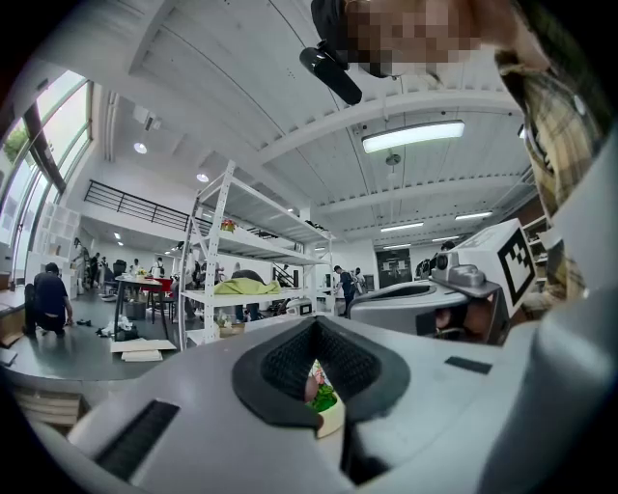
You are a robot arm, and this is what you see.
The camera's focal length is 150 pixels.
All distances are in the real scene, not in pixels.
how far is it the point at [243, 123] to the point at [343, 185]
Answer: 1.72 m
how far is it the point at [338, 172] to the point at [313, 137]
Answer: 0.69 m
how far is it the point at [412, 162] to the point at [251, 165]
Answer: 2.42 m
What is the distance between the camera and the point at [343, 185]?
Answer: 2.33 m
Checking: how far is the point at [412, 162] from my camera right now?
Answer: 1.80 m
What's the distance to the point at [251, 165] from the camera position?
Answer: 1.83 m
